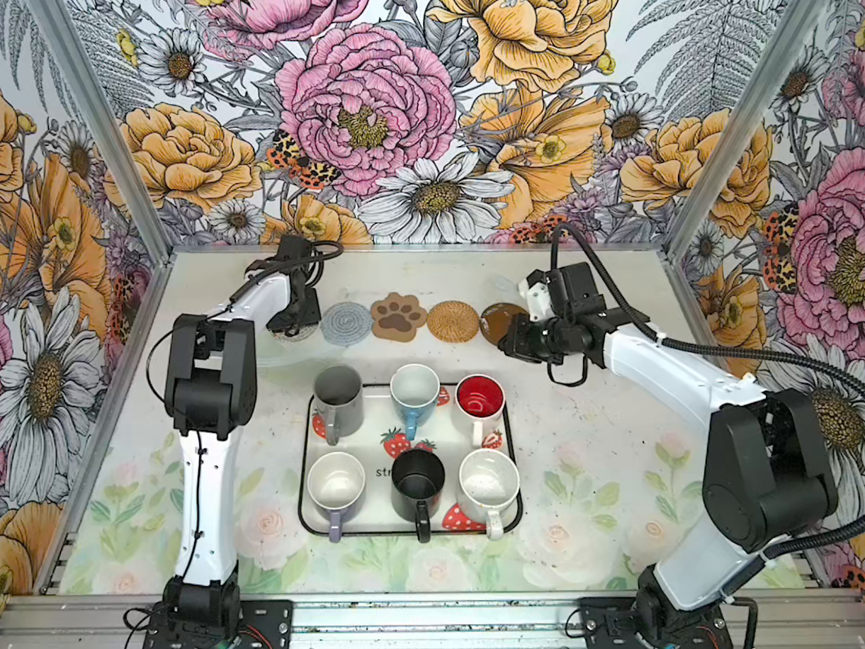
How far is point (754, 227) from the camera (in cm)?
102.1
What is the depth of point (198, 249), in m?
1.303
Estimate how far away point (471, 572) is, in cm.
80.2
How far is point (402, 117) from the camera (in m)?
1.041
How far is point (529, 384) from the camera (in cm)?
101.6
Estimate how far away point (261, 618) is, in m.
0.756
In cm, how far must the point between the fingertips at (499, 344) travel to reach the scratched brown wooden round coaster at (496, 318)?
19.5
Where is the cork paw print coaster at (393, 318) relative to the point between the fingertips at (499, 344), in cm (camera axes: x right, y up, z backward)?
-18.4, 3.8, -18.8
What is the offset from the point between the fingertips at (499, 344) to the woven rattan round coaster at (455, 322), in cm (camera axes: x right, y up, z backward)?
-5.7, 3.0, -18.1
